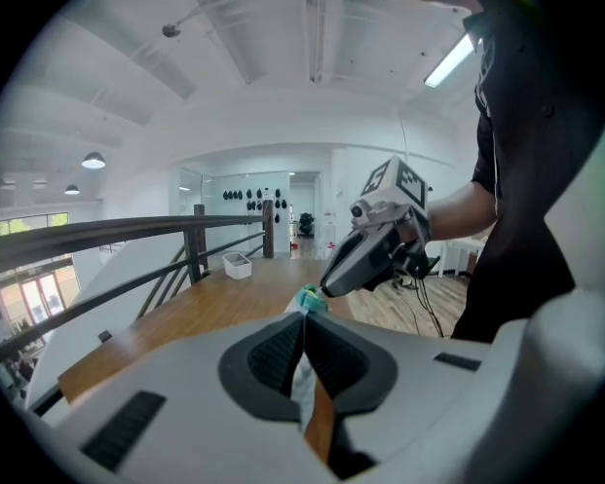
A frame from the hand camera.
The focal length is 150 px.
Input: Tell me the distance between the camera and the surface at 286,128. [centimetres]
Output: About 198 cm.
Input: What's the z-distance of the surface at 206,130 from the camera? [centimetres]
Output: Estimated at 202 cm.
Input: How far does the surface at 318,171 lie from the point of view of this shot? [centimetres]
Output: Estimated at 391 cm.
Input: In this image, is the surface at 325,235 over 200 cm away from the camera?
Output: yes
